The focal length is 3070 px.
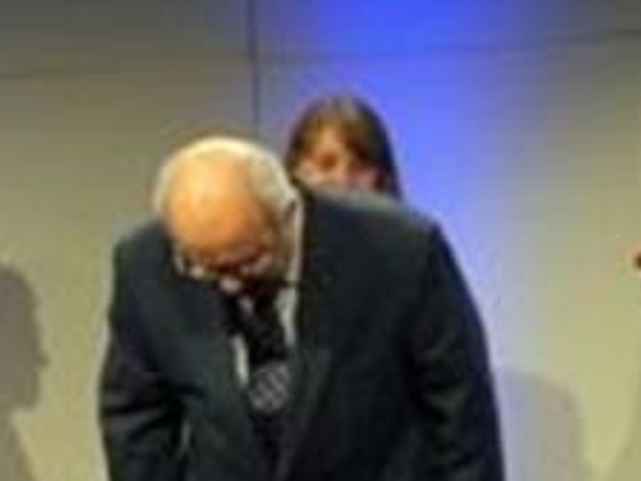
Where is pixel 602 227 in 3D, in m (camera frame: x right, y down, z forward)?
(0.56, -0.03, 6.08)

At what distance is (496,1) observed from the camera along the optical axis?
622 cm

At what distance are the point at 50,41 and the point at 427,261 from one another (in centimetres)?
263

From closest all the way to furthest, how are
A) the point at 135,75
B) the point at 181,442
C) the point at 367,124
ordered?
the point at 181,442
the point at 367,124
the point at 135,75

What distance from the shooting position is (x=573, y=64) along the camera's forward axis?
613 centimetres

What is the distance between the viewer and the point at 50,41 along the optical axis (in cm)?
667

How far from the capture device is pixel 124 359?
4259 mm

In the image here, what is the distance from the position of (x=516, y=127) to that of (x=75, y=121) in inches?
40.3

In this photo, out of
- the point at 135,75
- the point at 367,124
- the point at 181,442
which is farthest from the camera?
the point at 135,75

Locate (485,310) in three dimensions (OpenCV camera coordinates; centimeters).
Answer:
(33, 14, 623)

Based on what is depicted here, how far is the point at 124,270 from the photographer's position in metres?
4.23

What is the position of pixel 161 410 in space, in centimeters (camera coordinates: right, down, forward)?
(-22, 24, 426)

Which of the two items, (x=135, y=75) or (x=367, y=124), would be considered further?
(x=135, y=75)

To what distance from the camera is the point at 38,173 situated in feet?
21.9

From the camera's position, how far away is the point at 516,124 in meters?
6.19

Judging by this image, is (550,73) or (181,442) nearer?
(181,442)

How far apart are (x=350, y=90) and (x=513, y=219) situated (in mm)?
462

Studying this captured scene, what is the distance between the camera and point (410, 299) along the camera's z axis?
4150 millimetres

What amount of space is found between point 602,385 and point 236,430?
2.08m

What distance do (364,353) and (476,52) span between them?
7.22 ft

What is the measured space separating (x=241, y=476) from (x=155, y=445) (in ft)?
0.59

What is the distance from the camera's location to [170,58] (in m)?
6.53

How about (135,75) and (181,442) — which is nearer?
(181,442)
